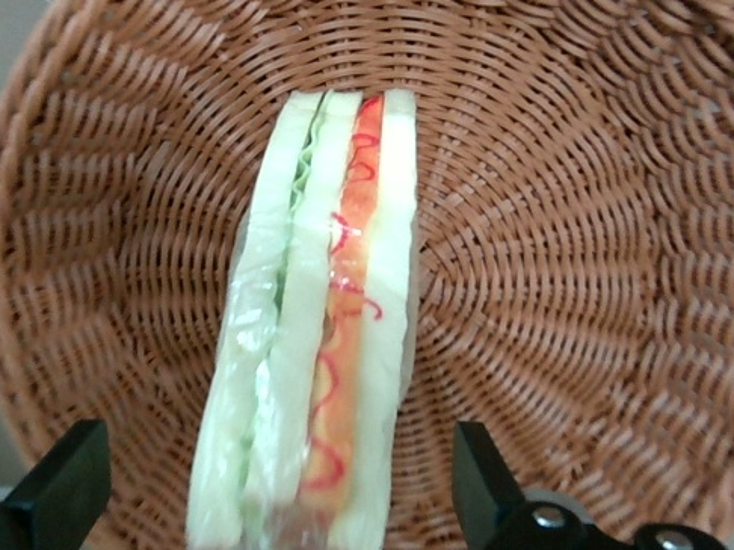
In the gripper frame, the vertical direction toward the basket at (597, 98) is up.
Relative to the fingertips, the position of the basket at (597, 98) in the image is higher.
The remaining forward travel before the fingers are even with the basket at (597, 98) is 78 mm.
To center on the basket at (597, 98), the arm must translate right.
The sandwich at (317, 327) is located 33 mm from the end effector's fingertips.
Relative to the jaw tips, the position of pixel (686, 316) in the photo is higher.
